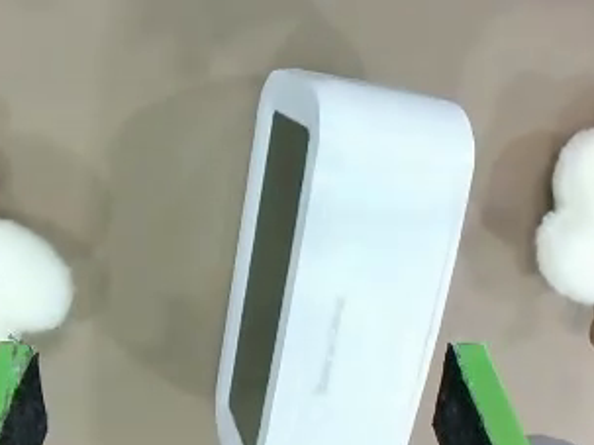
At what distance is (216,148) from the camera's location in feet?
0.796

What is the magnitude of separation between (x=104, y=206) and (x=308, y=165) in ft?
0.278

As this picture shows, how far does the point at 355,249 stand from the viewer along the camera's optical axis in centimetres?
19.1

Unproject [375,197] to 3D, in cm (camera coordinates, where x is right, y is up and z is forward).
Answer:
(2.1, 0.7, 19.0)

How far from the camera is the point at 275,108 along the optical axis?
22.2cm

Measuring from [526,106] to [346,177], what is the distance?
12.2cm

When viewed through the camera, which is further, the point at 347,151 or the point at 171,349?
the point at 171,349

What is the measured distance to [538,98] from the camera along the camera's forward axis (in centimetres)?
27.4

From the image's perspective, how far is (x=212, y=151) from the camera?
0.243 meters

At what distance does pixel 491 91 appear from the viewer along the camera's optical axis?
267 millimetres

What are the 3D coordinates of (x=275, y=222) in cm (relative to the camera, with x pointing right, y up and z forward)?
(-0.6, 0.0, 21.3)

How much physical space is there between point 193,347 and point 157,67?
104mm

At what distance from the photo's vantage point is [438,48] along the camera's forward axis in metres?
0.256

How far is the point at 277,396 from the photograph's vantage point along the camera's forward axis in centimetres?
19.8

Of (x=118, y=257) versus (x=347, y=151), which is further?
(x=118, y=257)

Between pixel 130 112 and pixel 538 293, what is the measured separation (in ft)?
0.619
